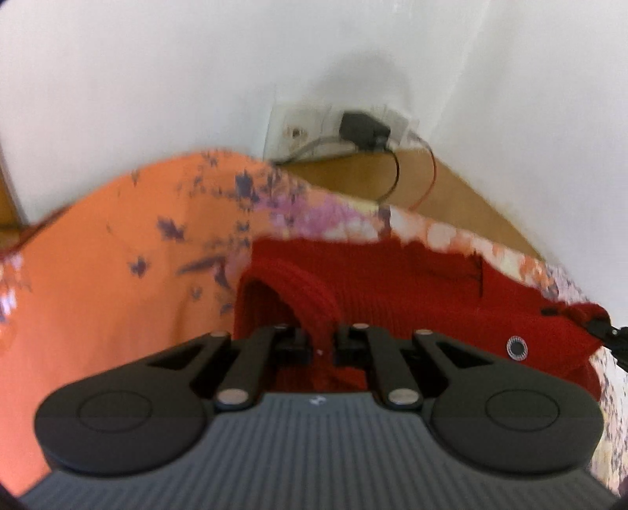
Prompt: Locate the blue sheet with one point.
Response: I don't see the blue sheet anywhere in the frame.

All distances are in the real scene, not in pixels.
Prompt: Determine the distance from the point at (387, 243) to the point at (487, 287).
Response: about 15.0 cm

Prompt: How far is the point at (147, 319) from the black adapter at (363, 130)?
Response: about 35.8 cm

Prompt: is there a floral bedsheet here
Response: yes

